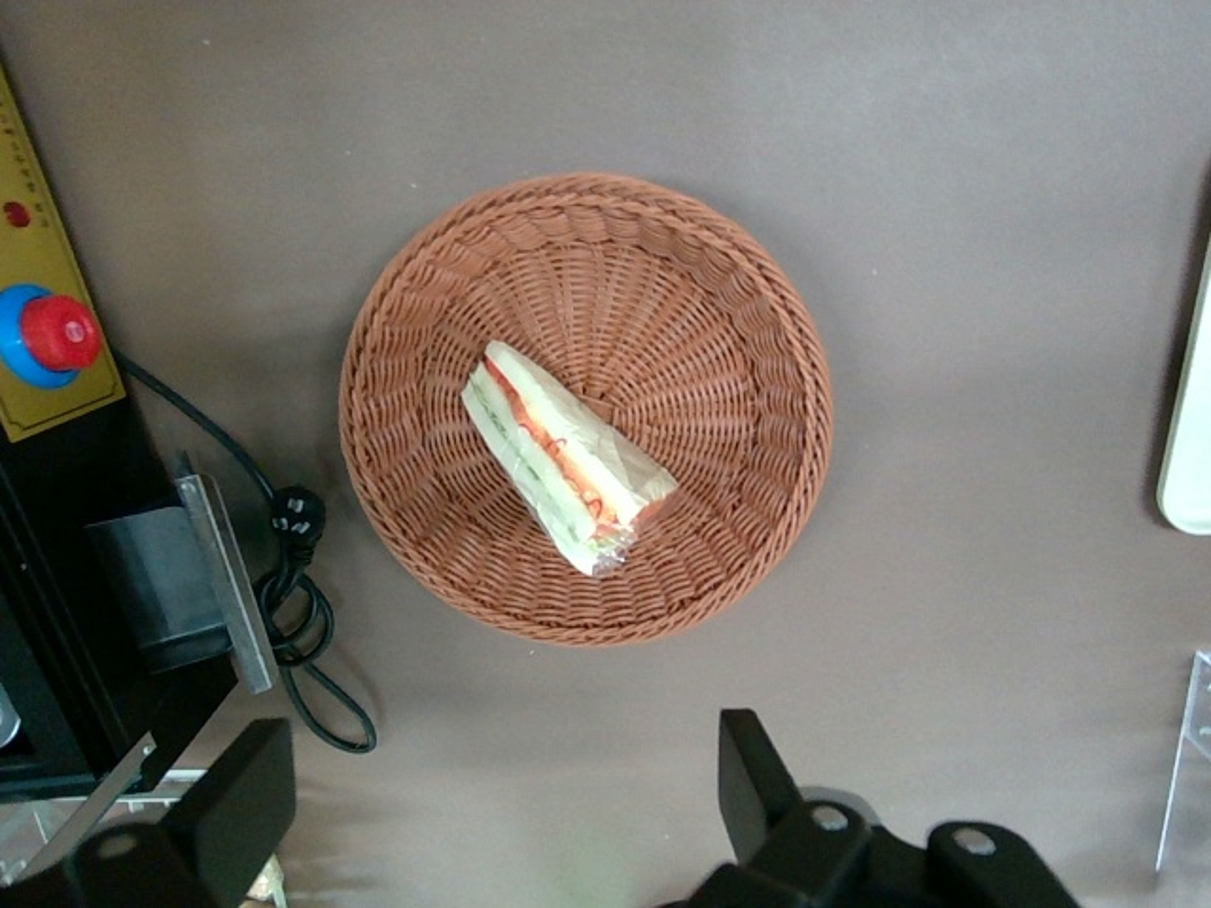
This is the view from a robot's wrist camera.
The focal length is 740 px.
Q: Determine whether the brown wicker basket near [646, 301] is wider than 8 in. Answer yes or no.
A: Yes.
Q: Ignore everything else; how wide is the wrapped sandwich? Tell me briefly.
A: Close to 2.5 in.
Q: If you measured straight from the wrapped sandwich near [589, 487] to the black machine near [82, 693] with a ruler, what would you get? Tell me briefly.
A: roughly 12.1 in
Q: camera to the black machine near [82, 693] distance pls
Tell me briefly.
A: Around 16.1 in.
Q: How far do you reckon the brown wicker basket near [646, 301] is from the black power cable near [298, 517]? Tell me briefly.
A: Straight line: 10.4 in.
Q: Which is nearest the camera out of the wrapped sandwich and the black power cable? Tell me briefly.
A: The wrapped sandwich.
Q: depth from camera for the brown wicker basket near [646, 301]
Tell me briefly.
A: Around 17.7 in.
